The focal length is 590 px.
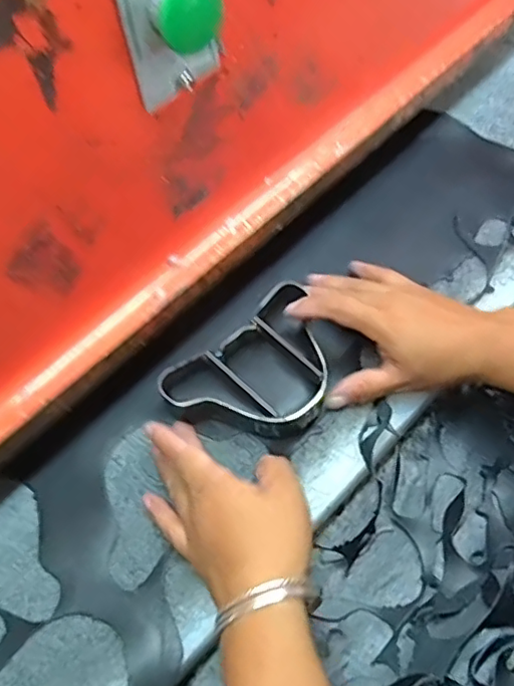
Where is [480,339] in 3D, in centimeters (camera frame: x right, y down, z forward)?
(15.6, -0.2, 41.2)

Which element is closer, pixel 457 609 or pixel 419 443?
pixel 457 609

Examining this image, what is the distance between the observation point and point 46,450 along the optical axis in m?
0.452

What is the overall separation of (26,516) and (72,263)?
0.189 meters

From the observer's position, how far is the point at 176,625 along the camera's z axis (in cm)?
38.0

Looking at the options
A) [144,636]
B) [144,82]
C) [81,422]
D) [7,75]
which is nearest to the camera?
[7,75]

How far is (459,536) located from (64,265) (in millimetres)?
337

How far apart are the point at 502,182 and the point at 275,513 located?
0.406 metres

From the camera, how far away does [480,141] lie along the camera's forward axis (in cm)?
60.4

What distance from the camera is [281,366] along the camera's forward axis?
1.499 ft

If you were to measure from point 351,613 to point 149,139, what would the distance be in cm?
34.3

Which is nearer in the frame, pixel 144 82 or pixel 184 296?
pixel 144 82

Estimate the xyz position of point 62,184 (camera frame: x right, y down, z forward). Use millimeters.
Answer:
(-111, -90, 340)

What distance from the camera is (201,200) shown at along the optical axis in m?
0.441

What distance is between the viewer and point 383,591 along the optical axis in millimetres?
414

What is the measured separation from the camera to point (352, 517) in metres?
0.447

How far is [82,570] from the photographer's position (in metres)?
0.405

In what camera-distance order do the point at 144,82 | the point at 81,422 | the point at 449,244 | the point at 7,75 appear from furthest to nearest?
1. the point at 449,244
2. the point at 81,422
3. the point at 144,82
4. the point at 7,75

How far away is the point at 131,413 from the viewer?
0.464m

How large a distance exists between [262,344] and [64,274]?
6.29 inches

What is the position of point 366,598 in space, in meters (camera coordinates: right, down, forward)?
(0.078, 0.180, 0.412)

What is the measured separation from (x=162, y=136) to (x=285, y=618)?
0.292 m

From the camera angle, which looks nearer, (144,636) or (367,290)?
(144,636)
